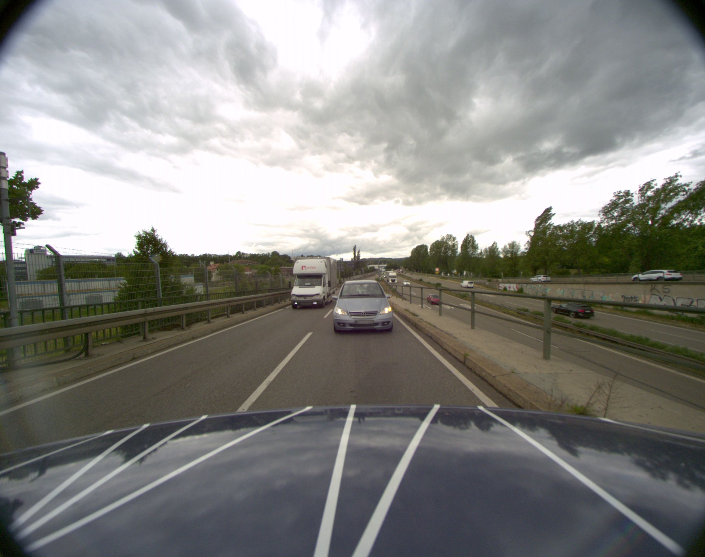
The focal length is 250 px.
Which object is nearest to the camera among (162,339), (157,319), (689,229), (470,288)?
(157,319)

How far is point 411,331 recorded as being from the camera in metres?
7.99

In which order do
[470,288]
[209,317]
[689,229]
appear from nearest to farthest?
[209,317] → [689,229] → [470,288]

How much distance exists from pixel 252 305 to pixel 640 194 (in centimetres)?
6662

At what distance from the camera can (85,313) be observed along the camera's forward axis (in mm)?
5382

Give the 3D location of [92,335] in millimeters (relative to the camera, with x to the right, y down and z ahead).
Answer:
(-5134, 1067, 4859)

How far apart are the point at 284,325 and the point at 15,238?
669cm

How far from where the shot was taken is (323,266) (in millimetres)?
15214

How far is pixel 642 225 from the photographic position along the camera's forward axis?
1545 inches

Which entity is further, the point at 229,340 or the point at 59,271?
the point at 229,340

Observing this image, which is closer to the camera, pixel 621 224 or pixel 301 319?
pixel 301 319

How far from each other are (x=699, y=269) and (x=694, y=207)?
1180cm

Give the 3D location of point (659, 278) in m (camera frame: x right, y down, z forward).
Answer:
(37.92, -0.39, 30.69)

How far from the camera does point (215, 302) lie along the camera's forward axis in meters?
10.4

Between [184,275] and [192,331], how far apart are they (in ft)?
7.28

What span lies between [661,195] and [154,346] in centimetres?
6492

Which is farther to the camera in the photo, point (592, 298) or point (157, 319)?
point (592, 298)

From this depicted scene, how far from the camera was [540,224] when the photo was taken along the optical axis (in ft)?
219

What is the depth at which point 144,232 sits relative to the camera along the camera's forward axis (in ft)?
34.4

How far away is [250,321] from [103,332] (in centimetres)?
575

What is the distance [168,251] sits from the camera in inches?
437

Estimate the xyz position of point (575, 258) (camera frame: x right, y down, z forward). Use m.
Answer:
(45.12, -4.69, 50.32)

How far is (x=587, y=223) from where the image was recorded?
158 ft
